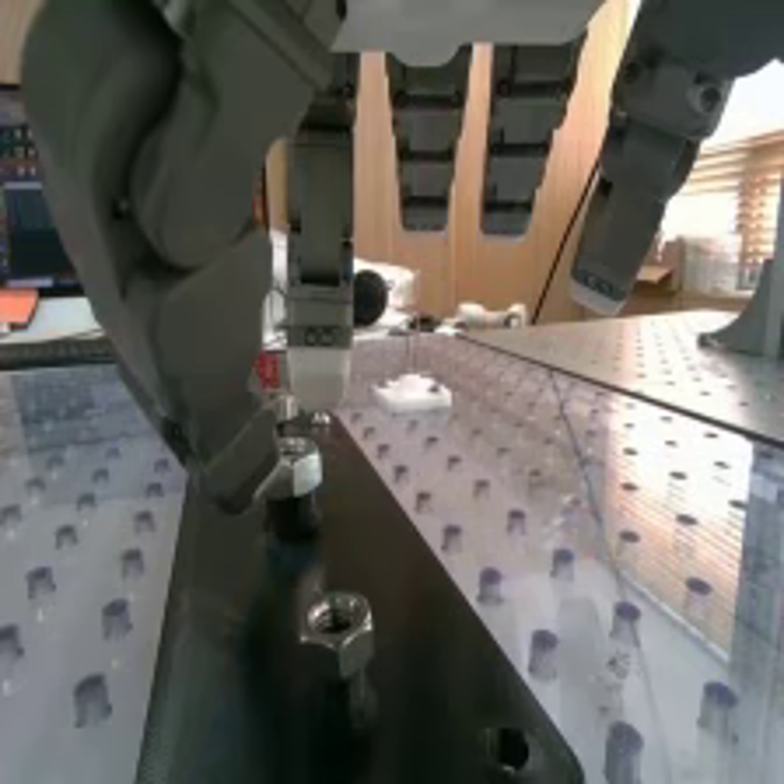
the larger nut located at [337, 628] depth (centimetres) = 9.0
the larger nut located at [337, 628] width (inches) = 0.5
